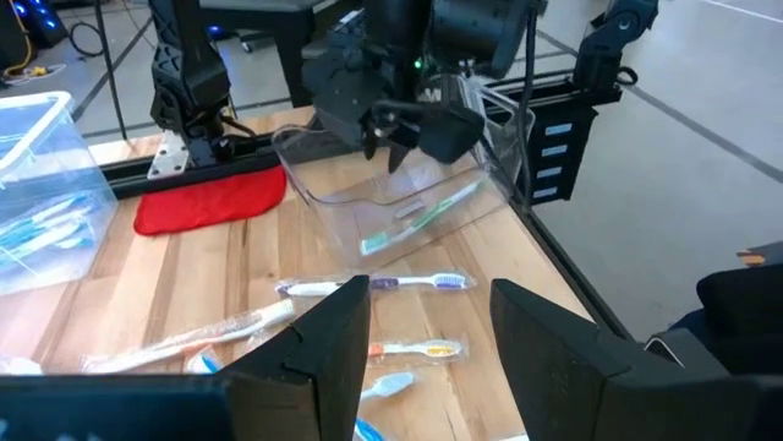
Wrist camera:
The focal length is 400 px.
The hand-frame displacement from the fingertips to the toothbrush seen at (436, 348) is 2 centimetres to the right, 16 centimetres down and 18 centimetres forward.
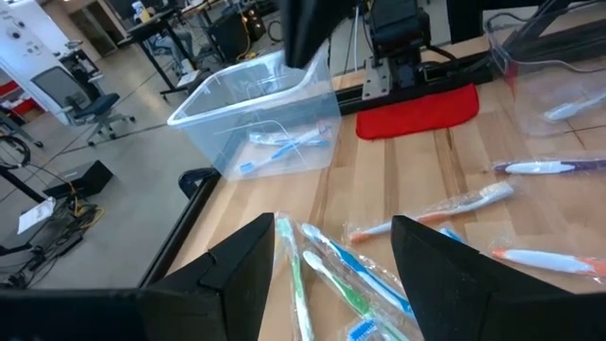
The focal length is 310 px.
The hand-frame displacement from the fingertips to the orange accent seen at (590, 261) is 23 centimetres to the right, 10 centimetres down and 12 centimetres forward.
